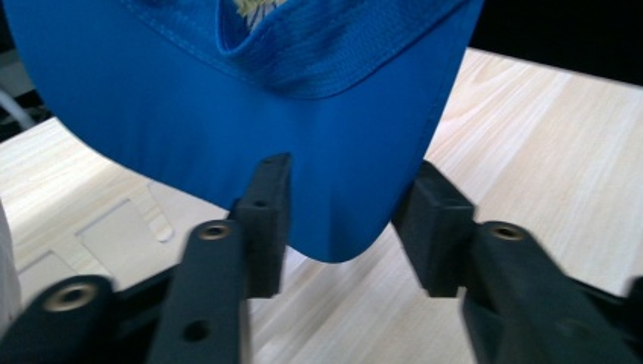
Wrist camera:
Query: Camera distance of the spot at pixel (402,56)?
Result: around 8.5 cm
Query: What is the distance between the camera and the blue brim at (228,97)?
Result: around 15.1 cm
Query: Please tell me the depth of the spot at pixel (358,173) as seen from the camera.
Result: around 10.4 cm
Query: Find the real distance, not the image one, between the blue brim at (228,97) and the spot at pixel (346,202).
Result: around 7.9 cm
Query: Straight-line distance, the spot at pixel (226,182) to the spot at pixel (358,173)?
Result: around 8.7 cm
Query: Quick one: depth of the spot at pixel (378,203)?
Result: around 10.2 cm
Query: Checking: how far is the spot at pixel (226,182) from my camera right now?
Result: around 16.7 cm
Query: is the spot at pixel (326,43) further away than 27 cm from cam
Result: no
